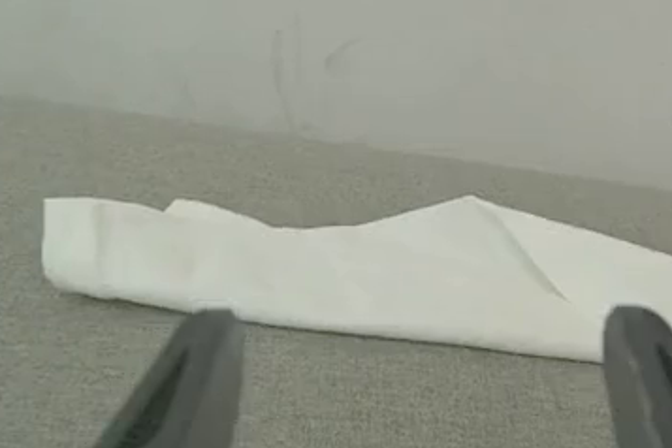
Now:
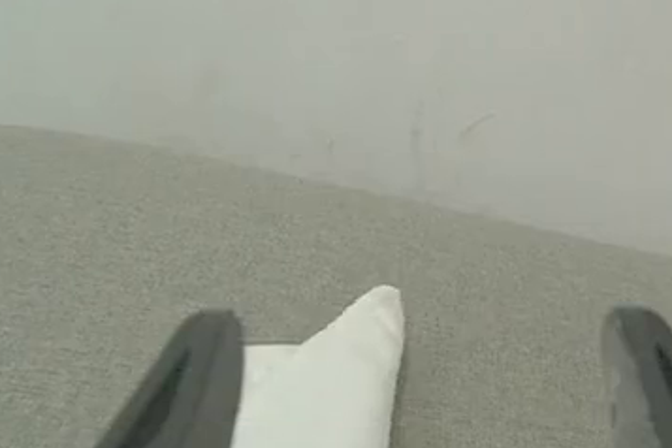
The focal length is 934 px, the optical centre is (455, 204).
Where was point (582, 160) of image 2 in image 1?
[454, 80]
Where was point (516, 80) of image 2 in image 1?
out of view
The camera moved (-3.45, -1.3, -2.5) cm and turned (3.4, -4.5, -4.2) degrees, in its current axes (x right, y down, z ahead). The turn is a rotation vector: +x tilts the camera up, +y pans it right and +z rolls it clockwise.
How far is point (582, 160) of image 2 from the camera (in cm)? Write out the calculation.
In image 1: (454, 80)
Lens distortion: small
With the camera's turn undone = (454, 80) rotated by (-3.4, 4.5, 4.2) degrees = (534, 139)
Parallax in x = 534 − 582 = -48 px
Pixels from centre = 534 − 455 = 79 px
Depth = (focal length × move right − pixels from centre × move ahead) / parallax = (934 × (-3.45) − 79 × (-2.5)) / (-48) = (-3222.3 − (-197.5)) / (-48) = -3024.8 / (-48) = 63.0 cm
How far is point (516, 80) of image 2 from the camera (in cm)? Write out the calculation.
In image 1: out of view, so can't triangulate
Depth by eye ≈ 60.5 cm
